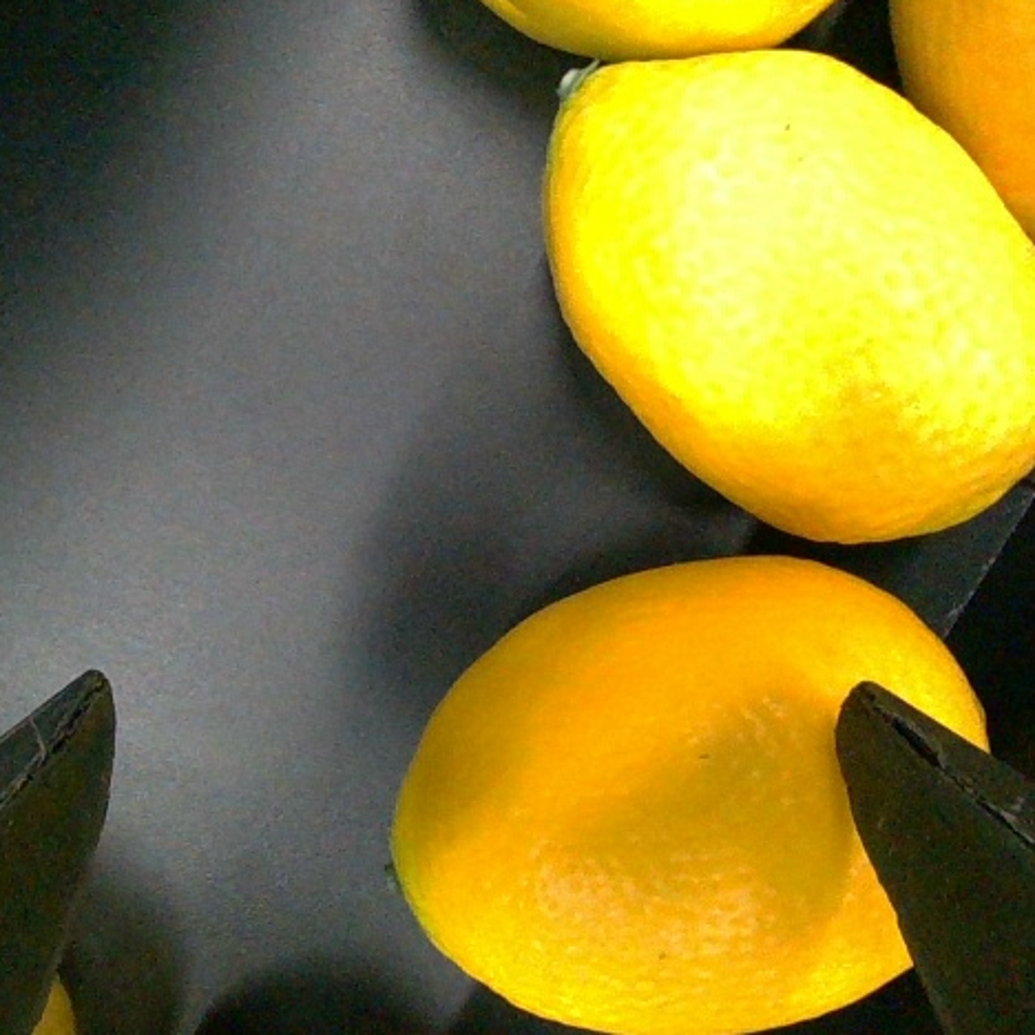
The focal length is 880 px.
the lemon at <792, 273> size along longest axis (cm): 7.6
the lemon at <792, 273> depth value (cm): 10.4
